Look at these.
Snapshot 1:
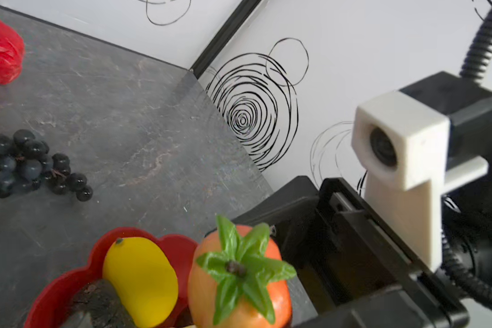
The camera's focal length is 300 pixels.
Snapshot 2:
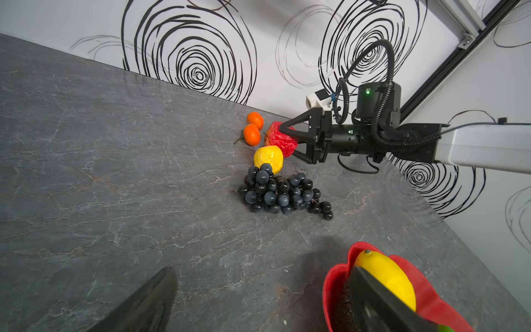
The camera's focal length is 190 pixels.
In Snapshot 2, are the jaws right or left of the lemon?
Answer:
left
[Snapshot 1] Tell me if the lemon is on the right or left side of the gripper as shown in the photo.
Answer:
left
